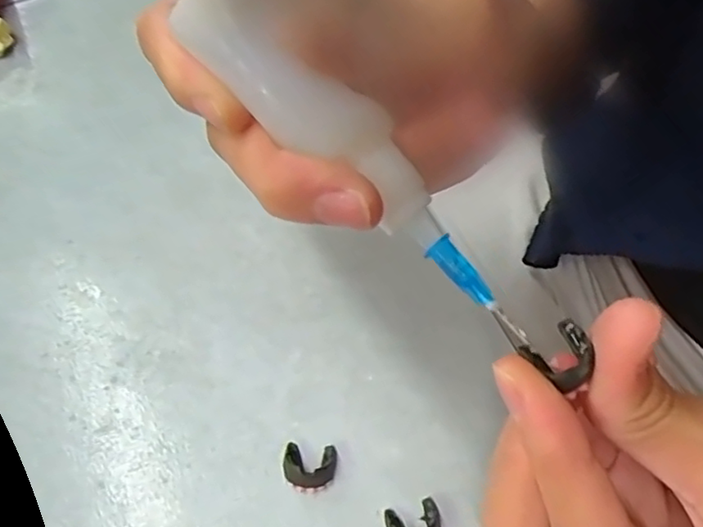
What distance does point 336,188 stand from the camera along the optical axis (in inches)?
5.01

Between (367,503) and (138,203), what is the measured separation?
13.2cm

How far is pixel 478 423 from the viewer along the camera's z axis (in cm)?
20.2

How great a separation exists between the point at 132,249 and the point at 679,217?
21.5 cm

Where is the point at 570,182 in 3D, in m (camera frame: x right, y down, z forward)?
(0.099, -0.036, 0.284)

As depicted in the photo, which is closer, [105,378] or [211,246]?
[105,378]

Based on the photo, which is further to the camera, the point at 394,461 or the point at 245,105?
the point at 394,461

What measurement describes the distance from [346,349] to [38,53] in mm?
183

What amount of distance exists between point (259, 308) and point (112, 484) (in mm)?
71

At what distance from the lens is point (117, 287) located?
222 mm

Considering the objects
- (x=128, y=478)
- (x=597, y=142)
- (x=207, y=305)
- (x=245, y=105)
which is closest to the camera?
(x=245, y=105)

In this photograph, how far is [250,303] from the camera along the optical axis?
0.727ft

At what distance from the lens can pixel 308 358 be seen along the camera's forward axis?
21.2 centimetres

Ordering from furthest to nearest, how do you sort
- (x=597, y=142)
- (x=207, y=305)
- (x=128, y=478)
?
(x=597, y=142) → (x=207, y=305) → (x=128, y=478)

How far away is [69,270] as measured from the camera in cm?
22.5

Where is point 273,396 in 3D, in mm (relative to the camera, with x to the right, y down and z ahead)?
(-25, 43, 208)

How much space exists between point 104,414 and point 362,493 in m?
0.086

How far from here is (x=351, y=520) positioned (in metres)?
0.193

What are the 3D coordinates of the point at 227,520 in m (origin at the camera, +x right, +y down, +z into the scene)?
(-0.037, 0.077, 0.192)

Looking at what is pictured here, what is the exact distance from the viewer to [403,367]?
0.688 feet

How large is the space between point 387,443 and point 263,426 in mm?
40

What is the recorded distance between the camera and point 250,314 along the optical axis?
0.721ft

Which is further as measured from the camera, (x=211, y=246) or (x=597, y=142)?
(x=597, y=142)
